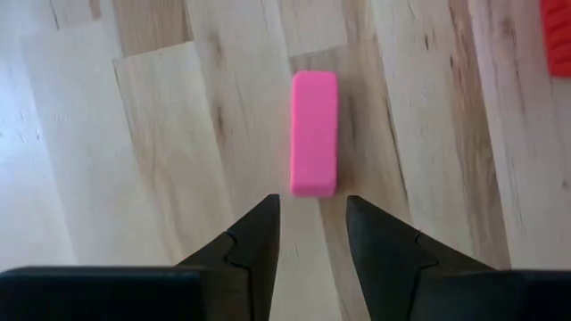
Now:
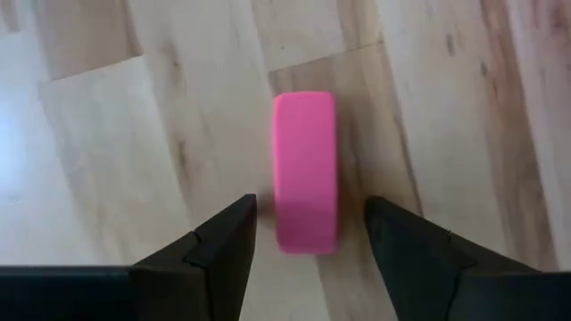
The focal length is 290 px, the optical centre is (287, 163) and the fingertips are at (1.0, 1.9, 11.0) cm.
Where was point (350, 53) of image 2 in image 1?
[351, 46]
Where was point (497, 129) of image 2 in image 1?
[460, 109]
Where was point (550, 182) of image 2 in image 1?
[498, 152]
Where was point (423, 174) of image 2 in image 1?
[403, 140]
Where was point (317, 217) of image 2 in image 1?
[320, 166]
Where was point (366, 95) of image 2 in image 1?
[362, 79]
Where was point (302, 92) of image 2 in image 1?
[314, 71]
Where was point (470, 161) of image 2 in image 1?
[439, 132]
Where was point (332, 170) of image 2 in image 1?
[334, 135]
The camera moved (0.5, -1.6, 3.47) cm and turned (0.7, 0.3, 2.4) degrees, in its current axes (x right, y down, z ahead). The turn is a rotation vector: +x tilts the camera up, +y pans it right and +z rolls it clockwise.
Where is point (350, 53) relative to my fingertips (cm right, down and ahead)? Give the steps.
In image 1: (351, 46)
Lens distortion: small
Corrected for the turn = (351, 46) rotated by (-0.7, -0.3, -2.4) degrees = (344, 48)
Parallax in x = 344 − 350 = -6 px, too small to triangulate
Depth ≈ 10.5 cm
Right of the camera = (x − centre x) × depth ÷ focal length = (350 − 287) × 10.5 ÷ 290 = 2.3 cm
Down from the camera = (y − centre y) × depth ÷ focal length = (53 − 163) × 10.5 ÷ 290 = -4.0 cm
From the fingertips = (right, down, depth) − fingertips = (2.3, -4.0, 10.5) − (1.0, 1.9, 11.0) = (1.3, -5.9, -0.5) cm
Would closing now pinch that exact spot? no
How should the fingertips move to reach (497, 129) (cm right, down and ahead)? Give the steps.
In image 1: (460, 109)
Lens distortion: small
Corrected for the turn = (460, 109) rotated by (-0.7, -0.3, -2.4) degrees = (455, 106)
Parallax in x = 455 − 497 = -42 px
Pixels from centre = 455 − 287 = 168 px
Depth = (focal length × move right − pixels from centre × move ahead) ÷ parallax = (290 × 0.5 − 168 × 3.47) ÷ (-42) = (145 − 582.96) ÷ (-42) = -437.96 ÷ (-42) = 10.4 cm
Right of the camera = (x − centre x) × depth ÷ focal length = (497 − 287) × 10.4 ÷ 290 = 7.5 cm
Down from the camera = (y − centre y) × depth ÷ focal length = (129 − 163) × 10.4 ÷ 290 = -1.2 cm
From the fingertips = (right, down, depth) − fingertips = (7.5, -1.2, 10.4) − (1.0, 1.9, 11.0) = (6.5, -3.1, -0.6) cm
Would closing now pinch that exact spot? no
